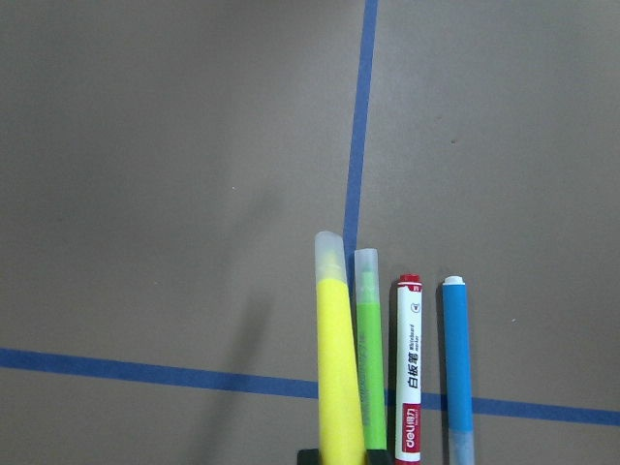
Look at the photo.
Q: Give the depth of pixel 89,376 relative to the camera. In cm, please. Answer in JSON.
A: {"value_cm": 25.0}
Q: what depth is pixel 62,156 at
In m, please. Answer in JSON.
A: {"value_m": 0.272}
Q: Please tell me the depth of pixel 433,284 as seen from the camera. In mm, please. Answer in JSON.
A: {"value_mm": 311}
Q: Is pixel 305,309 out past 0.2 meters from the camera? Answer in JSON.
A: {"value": true}
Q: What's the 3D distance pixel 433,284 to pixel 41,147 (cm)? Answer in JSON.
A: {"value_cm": 26.5}
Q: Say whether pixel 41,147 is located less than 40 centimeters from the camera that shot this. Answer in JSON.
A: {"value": true}
